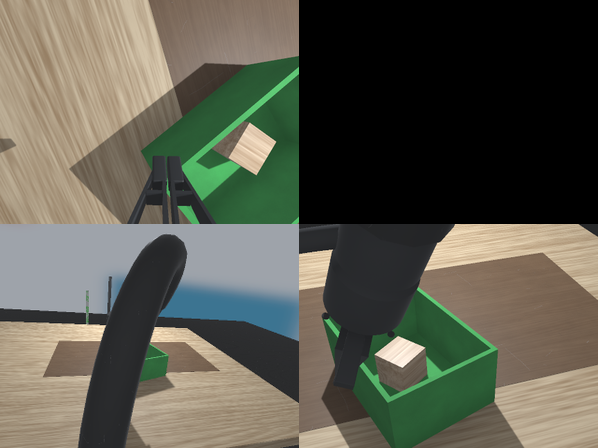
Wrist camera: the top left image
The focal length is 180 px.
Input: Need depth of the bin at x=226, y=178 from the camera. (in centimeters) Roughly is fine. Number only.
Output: 27
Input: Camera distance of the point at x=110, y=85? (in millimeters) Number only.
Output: 218
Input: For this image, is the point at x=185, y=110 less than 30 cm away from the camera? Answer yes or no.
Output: Yes.
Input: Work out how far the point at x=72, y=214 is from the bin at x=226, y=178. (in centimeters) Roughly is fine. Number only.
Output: 21
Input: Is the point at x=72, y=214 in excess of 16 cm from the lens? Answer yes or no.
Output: Yes.
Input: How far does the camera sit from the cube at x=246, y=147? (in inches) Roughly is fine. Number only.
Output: 8
